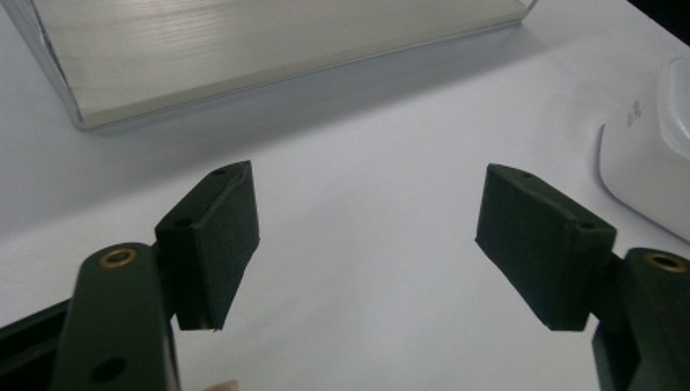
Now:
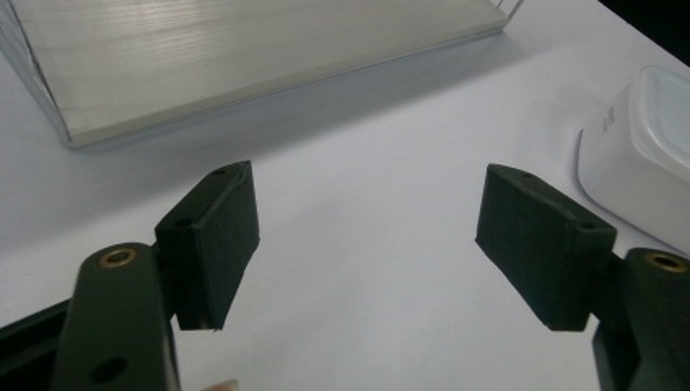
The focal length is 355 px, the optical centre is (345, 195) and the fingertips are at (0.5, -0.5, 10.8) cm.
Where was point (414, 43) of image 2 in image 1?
[431, 32]
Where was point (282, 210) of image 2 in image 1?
[286, 206]
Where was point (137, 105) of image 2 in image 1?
[149, 87]
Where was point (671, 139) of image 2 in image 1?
out of view
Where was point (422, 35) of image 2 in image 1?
[439, 24]
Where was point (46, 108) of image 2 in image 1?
[58, 87]
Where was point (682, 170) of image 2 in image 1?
out of view
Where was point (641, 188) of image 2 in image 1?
[669, 184]
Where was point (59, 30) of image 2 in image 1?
[71, 8]
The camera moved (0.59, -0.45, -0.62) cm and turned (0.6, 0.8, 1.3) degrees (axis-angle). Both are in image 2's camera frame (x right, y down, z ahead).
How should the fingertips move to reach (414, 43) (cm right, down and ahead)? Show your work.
Same point in image 1: (431, 32)
Lens distortion: small
Corrected for the turn = (431, 32) rotated by (-0.6, -0.8, -1.3) degrees = (422, 35)
Disparity in x = 422 − 414 = 8 px, too small to triangulate
Estimated depth ≈ 30.6 cm
Right of the camera ≈ 6.0 cm
Down from the camera ≈ -13.3 cm
Offset = (right, down, depth) − fingertips = (6.0, -13.3, 30.6) − (0.5, -0.5, 10.8) = (5.5, -12.8, 19.8) cm
If I closed now, would that point be between the fingertips? no
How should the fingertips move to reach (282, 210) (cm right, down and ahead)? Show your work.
Same point in image 1: (286, 206)
Lens distortion: small
Corrected for the turn = (286, 206) rotated by (-0.6, -0.8, -1.3) degrees = (281, 211)
Disparity in x = 281 − 282 = -1 px, too small to triangulate
Estimated depth ≈ 20.2 cm
Right of the camera = (x − centre x) × depth ÷ focal length = (282 − 345) × 20.2 ÷ 355 = -3.6 cm
Down from the camera = (y − centre y) × depth ÷ focal length = (210 − 195) × 20.2 ÷ 355 = 0.9 cm
Offset = (right, down, depth) − fingertips = (-3.6, 0.9, 20.2) − (0.5, -0.5, 10.8) = (-4.1, 1.4, 9.4) cm
If I closed now, would that point be between the fingertips? no
